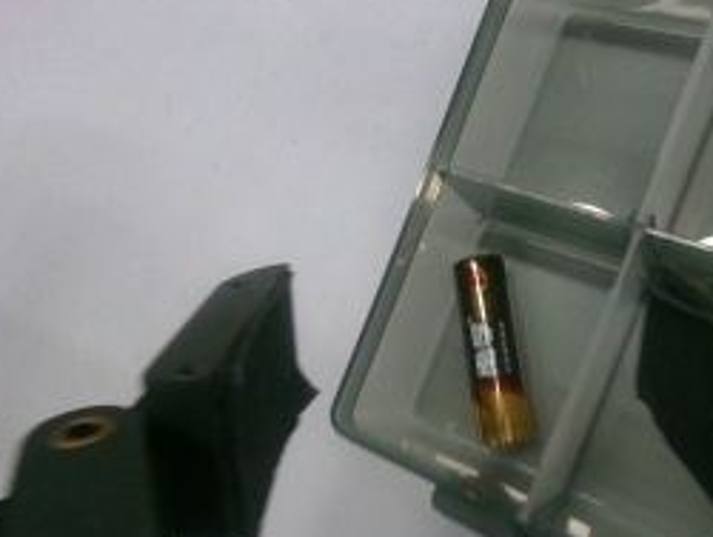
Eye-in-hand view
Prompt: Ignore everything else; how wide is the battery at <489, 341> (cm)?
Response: Somewhere near 1.3 centimeters.

